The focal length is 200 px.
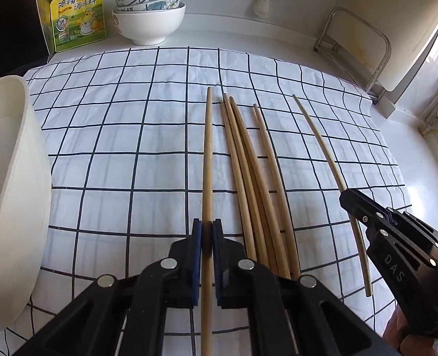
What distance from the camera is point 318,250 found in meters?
0.164

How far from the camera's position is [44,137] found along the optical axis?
6.58 inches

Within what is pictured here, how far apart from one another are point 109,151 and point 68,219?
0.252 feet

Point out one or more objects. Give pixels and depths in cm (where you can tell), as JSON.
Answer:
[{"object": "yellow seasoning pouch", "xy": [78, 17]}, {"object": "single chopstick", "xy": [207, 163], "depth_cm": 16.0}, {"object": "white tub", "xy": [26, 183]}, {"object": "stacked bowls", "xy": [150, 15], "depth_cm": 22.3}, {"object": "checked cloth", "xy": [128, 150], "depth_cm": 17.9}]

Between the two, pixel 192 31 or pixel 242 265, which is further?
pixel 192 31

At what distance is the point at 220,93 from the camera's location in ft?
0.802

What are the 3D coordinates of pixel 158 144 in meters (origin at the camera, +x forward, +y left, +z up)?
(0.188, 0.058, 0.033)

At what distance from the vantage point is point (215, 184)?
0.579 feet

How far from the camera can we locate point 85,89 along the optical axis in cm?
21.1

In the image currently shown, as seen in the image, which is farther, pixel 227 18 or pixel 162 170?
pixel 227 18

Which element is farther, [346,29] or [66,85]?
[346,29]

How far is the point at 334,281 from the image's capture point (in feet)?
0.493

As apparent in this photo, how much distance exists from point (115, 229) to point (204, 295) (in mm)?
86

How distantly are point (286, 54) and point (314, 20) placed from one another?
0.563 feet

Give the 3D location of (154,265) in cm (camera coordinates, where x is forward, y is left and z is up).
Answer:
(7.5, 2.6, -3.7)

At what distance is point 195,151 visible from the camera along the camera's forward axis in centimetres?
19.0

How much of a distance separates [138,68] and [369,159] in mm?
366

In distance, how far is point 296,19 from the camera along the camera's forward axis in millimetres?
365
